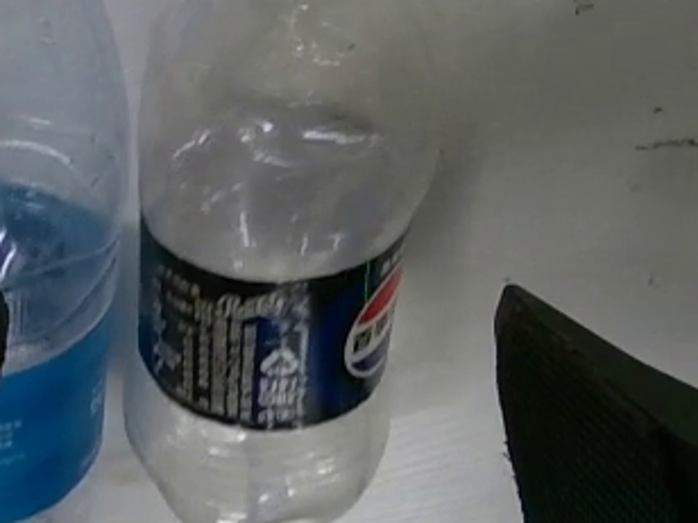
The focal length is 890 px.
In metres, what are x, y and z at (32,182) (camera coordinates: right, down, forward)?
(-0.065, -0.016, 0.176)

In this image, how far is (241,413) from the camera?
0.577ft

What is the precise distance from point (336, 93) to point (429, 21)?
0.143ft

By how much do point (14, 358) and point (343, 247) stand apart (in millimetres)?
82

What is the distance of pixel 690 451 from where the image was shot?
83 millimetres

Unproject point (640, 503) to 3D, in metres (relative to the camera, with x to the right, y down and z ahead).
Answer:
(0.029, 0.024, 0.091)

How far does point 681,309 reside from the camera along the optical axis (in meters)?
0.21

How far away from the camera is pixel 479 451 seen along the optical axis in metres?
0.26

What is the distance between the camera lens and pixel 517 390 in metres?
0.14

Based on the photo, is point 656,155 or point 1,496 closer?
point 656,155

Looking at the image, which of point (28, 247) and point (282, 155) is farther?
point (28, 247)

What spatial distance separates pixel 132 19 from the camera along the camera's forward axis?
19.1cm

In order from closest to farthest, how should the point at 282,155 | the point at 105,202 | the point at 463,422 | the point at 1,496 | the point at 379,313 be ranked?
the point at 282,155, the point at 379,313, the point at 105,202, the point at 1,496, the point at 463,422

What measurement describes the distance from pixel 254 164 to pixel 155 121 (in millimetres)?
21

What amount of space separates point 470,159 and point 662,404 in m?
0.11

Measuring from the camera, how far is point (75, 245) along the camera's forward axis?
0.621ft

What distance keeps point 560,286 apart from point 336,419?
0.222ft

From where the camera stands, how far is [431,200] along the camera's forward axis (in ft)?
0.68

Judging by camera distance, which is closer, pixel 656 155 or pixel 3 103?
pixel 3 103

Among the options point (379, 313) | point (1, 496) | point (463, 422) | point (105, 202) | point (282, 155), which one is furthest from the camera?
point (463, 422)

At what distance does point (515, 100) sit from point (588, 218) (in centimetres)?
3.4

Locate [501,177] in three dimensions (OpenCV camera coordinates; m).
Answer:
(0.034, -0.019, 0.200)

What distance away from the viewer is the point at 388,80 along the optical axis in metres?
0.15
